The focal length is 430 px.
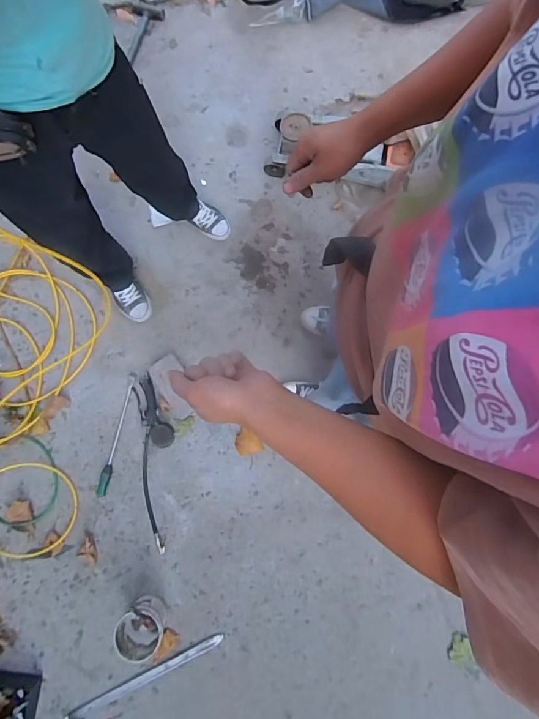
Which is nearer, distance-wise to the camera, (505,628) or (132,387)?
(505,628)

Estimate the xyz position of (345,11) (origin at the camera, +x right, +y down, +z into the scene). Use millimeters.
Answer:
(295, -1364, 1520)

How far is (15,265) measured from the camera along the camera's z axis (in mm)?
1371

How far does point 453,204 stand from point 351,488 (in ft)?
0.795

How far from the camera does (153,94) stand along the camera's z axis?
4.819 feet

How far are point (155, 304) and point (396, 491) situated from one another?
3.893 ft

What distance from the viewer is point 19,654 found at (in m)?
1.214

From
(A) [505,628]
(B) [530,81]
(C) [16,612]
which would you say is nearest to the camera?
(B) [530,81]

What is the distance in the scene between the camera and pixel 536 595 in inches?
6.98

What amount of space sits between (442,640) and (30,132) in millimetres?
1533

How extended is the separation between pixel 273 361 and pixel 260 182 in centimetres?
65.5

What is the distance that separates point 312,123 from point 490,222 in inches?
53.69

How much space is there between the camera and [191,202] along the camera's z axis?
4.385 feet

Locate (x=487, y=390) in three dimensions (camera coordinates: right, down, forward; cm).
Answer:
(10.2, 1.3, 20.1)

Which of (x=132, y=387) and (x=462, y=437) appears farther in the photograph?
(x=132, y=387)

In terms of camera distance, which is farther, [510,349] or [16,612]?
[16,612]

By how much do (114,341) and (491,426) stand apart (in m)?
1.329

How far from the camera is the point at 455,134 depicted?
24.2 centimetres

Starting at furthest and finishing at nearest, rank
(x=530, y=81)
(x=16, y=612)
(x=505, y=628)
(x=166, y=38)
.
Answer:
1. (x=166, y=38)
2. (x=16, y=612)
3. (x=505, y=628)
4. (x=530, y=81)

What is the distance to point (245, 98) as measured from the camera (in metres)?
1.506

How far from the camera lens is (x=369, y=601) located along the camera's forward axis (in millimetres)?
1315

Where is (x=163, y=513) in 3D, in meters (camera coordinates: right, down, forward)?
(-0.317, 0.449, 1.333)

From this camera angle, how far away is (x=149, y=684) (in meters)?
1.232
